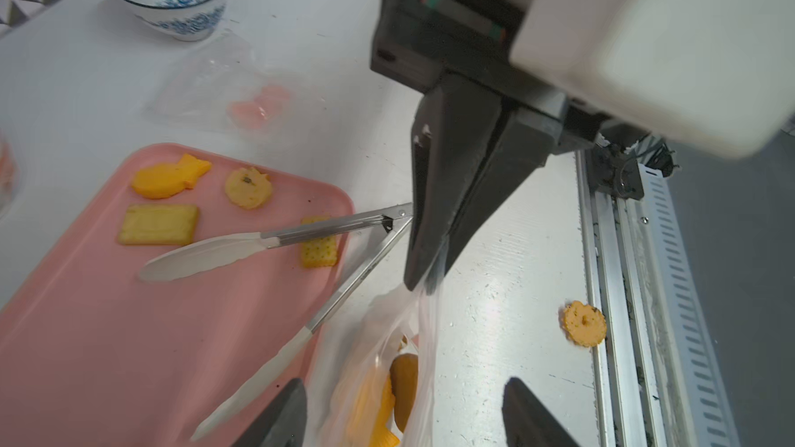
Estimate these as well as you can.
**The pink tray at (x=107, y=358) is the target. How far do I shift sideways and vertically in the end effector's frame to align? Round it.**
Left 21 centimetres / down 10 centimetres.

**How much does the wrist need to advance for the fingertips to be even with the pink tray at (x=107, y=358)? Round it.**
Roughly 9 centimetres.

